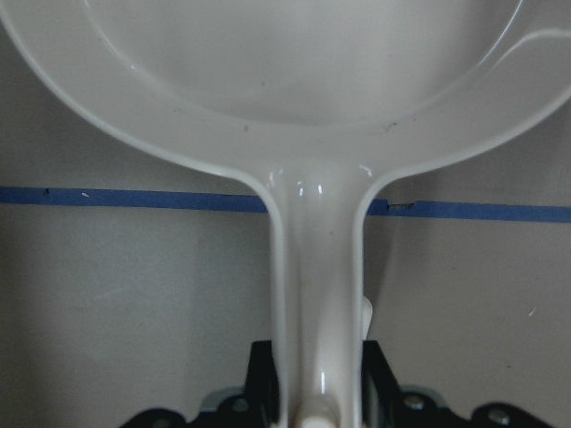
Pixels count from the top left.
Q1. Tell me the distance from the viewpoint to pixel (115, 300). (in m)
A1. 0.267 m.

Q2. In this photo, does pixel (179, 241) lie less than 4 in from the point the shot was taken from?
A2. No.

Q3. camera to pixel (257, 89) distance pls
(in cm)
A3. 20.0 cm.

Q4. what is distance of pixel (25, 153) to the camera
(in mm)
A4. 236 mm.

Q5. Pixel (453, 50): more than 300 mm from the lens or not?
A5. No.

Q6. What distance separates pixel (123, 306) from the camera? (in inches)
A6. 10.5 in.

